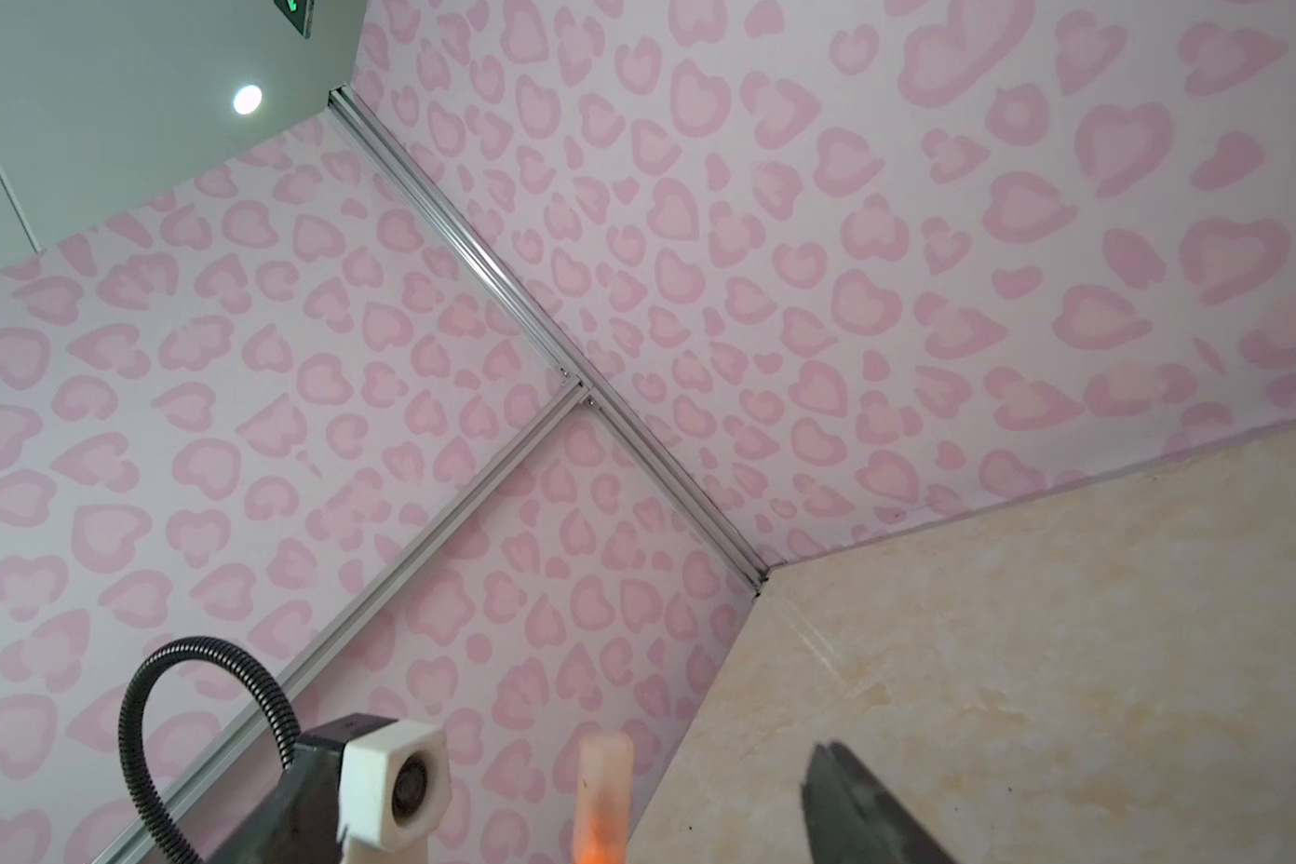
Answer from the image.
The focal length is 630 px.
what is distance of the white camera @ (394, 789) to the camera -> 21.0cm.
